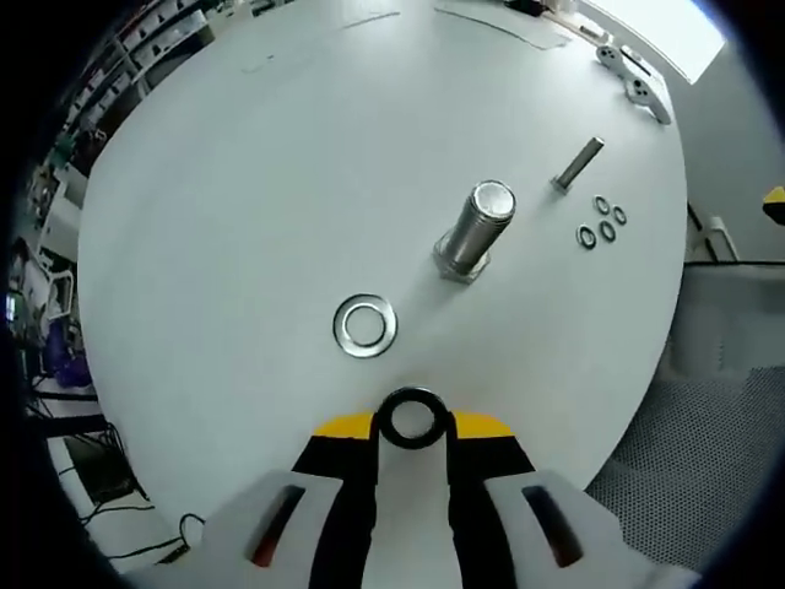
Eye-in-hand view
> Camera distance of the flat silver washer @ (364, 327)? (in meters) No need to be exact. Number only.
0.15
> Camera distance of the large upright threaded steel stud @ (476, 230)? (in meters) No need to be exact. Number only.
0.10
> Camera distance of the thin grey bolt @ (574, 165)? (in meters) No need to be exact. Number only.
0.14
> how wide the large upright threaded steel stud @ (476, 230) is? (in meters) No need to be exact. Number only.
0.02
